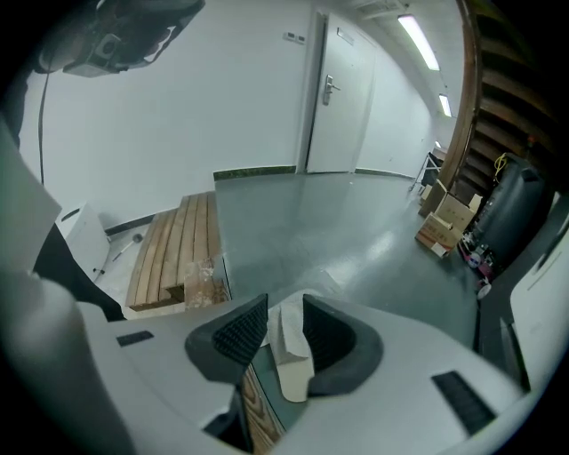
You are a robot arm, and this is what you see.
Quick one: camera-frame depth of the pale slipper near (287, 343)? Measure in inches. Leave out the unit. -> 11.8
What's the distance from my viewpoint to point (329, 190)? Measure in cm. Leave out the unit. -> 127.3
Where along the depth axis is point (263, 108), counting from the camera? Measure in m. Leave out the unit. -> 0.991
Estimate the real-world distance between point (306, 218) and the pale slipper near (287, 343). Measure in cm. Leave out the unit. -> 67.5
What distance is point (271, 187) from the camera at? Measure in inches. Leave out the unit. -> 45.9
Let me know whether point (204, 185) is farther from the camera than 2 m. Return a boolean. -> false
